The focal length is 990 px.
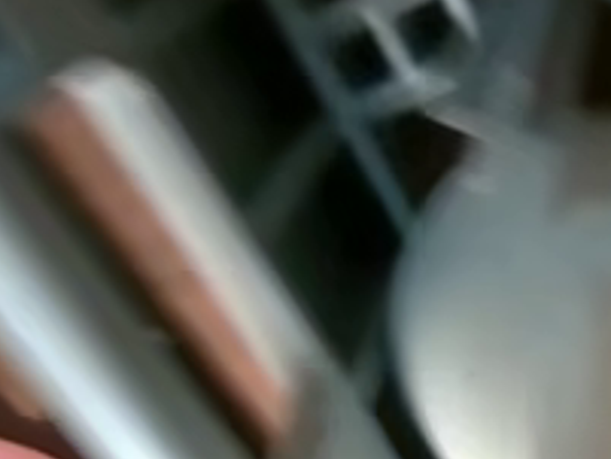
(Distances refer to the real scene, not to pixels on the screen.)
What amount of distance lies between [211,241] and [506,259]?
0.151 ft

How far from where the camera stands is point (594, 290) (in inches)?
4.20

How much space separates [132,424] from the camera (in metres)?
0.12

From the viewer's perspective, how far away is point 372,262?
0.19 meters

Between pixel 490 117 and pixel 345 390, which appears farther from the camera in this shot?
pixel 345 390

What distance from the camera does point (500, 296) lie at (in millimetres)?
119

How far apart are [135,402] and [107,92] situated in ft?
0.13

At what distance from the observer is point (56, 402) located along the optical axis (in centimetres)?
11.8

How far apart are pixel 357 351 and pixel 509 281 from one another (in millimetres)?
50

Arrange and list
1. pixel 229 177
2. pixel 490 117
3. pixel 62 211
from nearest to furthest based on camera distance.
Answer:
1. pixel 490 117
2. pixel 62 211
3. pixel 229 177

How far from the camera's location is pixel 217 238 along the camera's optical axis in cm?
14.7

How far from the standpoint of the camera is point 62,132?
0.405 feet

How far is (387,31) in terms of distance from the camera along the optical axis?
17.4cm

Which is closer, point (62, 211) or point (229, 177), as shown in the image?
point (62, 211)

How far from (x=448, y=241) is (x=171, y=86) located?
0.04m

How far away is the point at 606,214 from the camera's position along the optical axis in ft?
0.37

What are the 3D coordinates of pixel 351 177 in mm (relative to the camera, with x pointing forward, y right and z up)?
(187, 9, 9)

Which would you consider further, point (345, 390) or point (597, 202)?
point (345, 390)

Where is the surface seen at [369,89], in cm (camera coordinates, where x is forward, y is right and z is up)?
(18.3, 1.2, 2.5)

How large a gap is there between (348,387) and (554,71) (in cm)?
6.6

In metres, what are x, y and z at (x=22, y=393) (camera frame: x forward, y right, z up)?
(0.251, -0.066, -0.040)

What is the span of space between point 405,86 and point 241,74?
0.101ft

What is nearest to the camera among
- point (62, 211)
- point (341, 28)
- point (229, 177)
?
point (62, 211)
